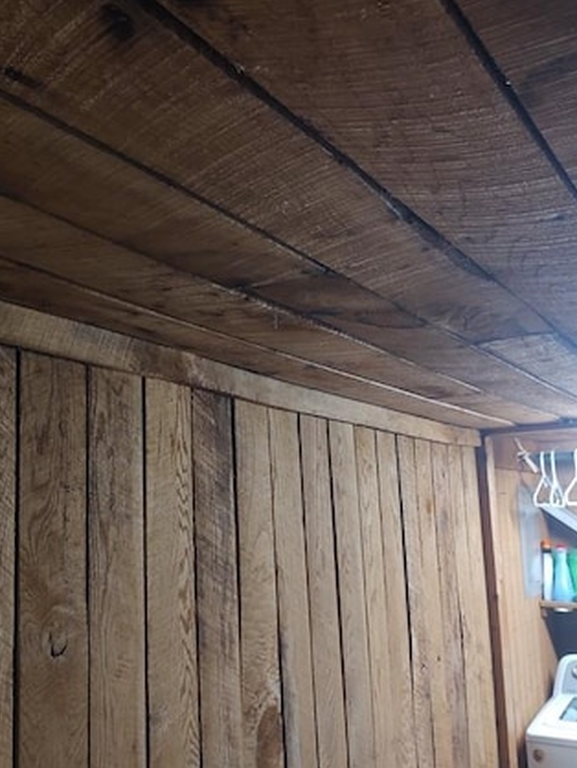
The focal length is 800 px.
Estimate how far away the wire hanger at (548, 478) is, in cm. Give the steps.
Edge pixels: (549, 450), (549, 507)
Real span ≈ 23.8 cm
Apparent span = 507 - 450 = 57 px
Depth = focal length × real span / apparent span = 800 × 23.8 / 57 = 334.0 cm
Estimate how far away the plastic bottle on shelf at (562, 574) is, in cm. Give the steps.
Edge pixels: (563, 546), (563, 603)
Real span ≈ 23.6 cm
Apparent span = 603 - 546 = 57 px
Depth = focal length × real span / apparent span = 800 × 23.6 / 57 = 331.2 cm
